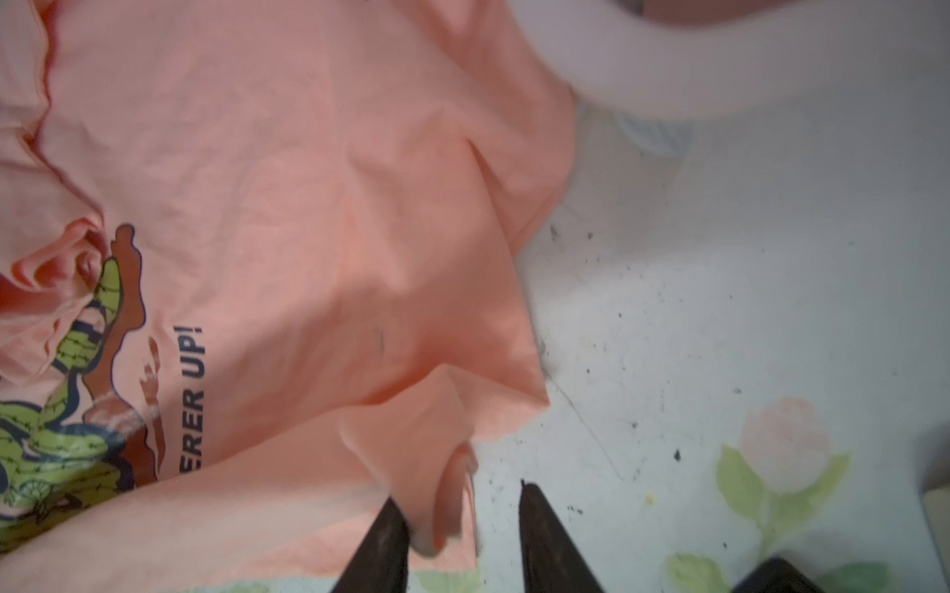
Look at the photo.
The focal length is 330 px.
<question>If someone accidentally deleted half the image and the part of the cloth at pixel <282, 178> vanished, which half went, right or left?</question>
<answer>left</answer>
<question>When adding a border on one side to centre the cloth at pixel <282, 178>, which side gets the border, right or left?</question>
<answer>left</answer>
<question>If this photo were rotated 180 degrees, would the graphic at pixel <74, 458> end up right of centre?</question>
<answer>yes</answer>
